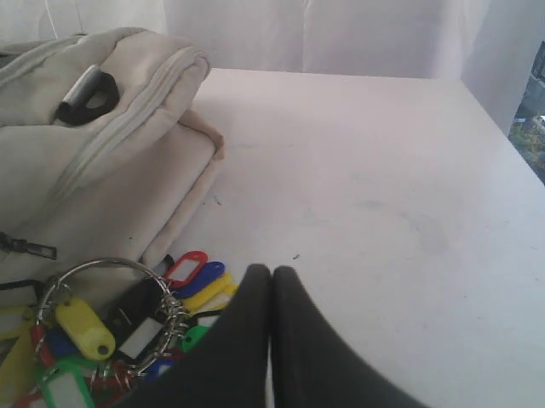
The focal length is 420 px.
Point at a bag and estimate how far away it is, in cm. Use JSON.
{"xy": [111, 186], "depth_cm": 33.7}
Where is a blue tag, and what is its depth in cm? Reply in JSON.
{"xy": [213, 271], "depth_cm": 32.7}
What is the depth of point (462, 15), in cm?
68.6
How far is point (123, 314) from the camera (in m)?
0.289
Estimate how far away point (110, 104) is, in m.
0.281
